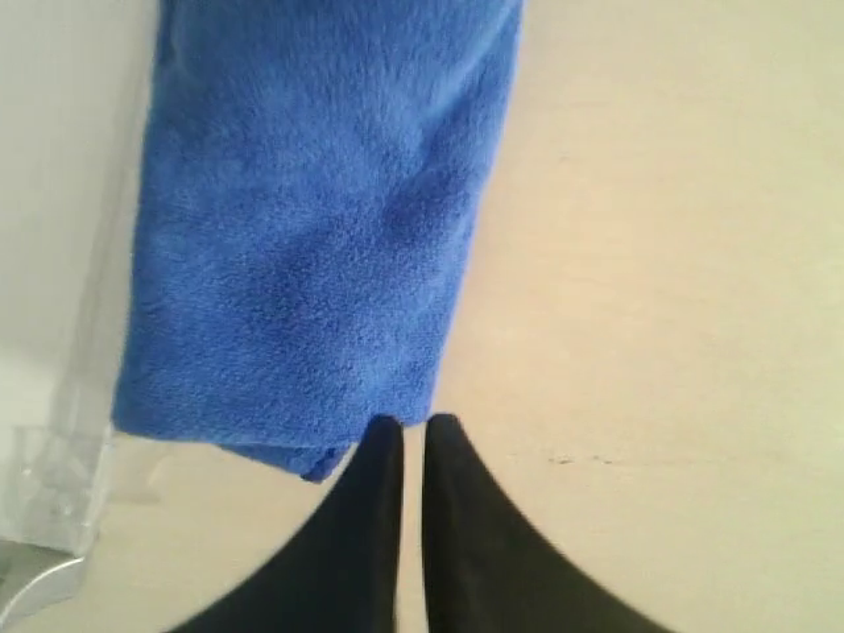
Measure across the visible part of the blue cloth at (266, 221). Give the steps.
True size ≈ 8.2 cm
Edge pixels: (140, 206), (469, 246)
Apparent size = √((469 − 140)² + (246 − 206)²) = 331 px
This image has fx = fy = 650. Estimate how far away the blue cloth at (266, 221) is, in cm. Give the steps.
Distance from the camera = focal length × true size / apparent size = 650 × 8.2 / 331 = 16.1 cm
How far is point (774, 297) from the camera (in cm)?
20.7
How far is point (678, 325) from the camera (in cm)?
20.7
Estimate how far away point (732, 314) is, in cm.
20.7
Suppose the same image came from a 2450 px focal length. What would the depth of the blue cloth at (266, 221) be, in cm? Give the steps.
Distance from the camera = focal length × true size / apparent size = 2450 × 8.2 / 331 = 60.7 cm
